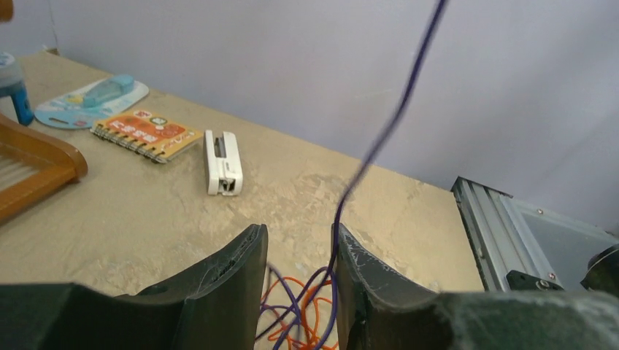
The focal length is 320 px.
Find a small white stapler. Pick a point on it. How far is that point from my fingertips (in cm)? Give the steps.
Where the fingertips would meet: at (297, 231), depth ≈ 14.8 cm
Small white stapler: at (222, 160), depth ≈ 36.2 cm
Forward = object depth - fingertip depth = 36.2 - 14.8 = 21.4 cm
Right of the fingertips ≈ -9.8 cm
Down from the fingertips ≈ -4.6 cm
Distance = √(forward² + right² + down²) = √(21.4² + (-9.8)² + (-4.6)²) = 24.0 cm
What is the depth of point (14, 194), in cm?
25.1
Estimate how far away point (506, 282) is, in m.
0.367
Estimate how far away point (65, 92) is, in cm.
42.9
